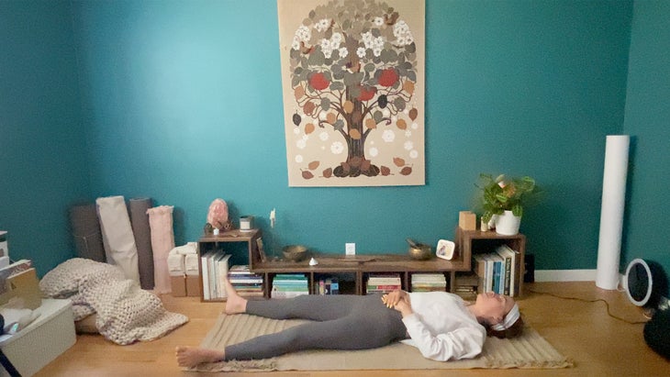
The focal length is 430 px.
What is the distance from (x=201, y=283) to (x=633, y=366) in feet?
8.76

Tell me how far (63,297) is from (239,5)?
2297 millimetres

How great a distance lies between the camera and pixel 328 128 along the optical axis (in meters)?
3.20

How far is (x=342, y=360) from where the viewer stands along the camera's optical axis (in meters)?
2.27

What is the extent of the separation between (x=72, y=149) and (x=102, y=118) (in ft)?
1.04

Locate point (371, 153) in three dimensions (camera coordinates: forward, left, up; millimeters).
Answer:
(3215, -273, 263)

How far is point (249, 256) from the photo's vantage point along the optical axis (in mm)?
3082

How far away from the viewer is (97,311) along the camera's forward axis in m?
2.54

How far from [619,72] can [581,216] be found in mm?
1096

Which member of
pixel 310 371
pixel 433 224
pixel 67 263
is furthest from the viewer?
pixel 433 224

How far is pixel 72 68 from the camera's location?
10.5ft

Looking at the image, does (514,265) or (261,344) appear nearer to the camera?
(261,344)

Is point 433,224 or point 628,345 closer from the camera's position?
point 628,345

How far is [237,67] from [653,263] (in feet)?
10.4

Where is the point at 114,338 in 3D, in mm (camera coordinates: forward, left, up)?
(2496, 1292, -881)

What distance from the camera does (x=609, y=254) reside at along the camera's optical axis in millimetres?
3119

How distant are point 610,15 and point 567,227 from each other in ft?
5.19

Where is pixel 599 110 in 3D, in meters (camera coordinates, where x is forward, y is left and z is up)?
(3.17, -1.97, 0.58)

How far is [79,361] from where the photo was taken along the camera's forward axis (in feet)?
7.70

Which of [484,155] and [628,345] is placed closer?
[628,345]

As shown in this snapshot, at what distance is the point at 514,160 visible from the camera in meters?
3.23

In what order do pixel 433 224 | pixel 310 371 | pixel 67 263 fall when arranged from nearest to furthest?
pixel 310 371, pixel 67 263, pixel 433 224

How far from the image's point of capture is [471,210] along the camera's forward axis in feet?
10.8
